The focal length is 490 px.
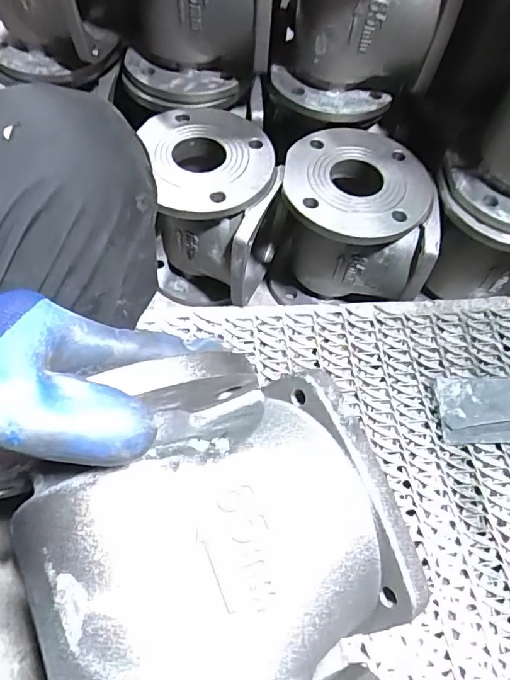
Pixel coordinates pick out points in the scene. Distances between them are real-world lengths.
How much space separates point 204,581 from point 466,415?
0.296 metres

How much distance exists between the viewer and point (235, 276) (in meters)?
0.596

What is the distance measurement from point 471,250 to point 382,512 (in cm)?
46.9

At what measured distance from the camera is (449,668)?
0.343 m

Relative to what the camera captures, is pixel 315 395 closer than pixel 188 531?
No

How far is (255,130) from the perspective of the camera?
0.596m

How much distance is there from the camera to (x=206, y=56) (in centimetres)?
60.4

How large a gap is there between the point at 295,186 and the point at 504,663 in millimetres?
482

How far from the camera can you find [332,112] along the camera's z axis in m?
0.603

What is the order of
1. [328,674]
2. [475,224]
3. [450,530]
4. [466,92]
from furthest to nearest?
[466,92]
[475,224]
[450,530]
[328,674]

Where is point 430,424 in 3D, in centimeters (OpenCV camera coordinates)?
(15.5, 7.5, 43.0)

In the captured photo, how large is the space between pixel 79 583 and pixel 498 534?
33.0 cm

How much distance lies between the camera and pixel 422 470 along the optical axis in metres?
0.411

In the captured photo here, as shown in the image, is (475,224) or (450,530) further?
(475,224)

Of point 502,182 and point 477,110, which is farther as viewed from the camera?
point 477,110

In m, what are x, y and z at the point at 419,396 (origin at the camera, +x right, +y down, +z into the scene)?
(0.149, 0.052, 0.442)

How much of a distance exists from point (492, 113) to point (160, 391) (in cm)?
54.6

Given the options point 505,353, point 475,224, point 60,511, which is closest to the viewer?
point 60,511

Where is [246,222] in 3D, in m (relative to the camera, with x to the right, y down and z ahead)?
(-0.010, -0.136, 0.561)

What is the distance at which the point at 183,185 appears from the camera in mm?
551

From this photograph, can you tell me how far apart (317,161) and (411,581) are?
0.479m

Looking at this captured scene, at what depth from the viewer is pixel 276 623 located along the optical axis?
0.217m

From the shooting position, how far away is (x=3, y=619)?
51.6cm
